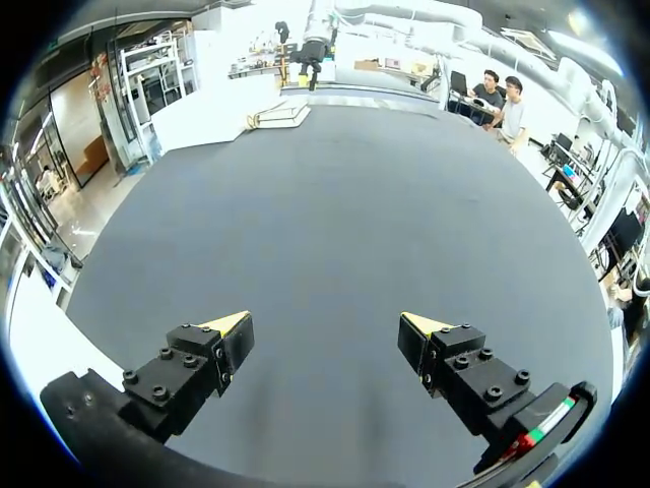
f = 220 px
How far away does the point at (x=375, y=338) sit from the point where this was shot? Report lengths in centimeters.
20.7 centimeters
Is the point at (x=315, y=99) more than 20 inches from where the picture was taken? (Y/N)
Y
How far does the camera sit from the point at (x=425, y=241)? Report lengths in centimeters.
29.2 centimeters
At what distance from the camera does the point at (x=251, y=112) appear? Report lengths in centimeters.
57.6 centimeters
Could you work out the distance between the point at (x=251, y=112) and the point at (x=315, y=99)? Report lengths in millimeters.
419 millimeters
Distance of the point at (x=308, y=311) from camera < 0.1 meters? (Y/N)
N
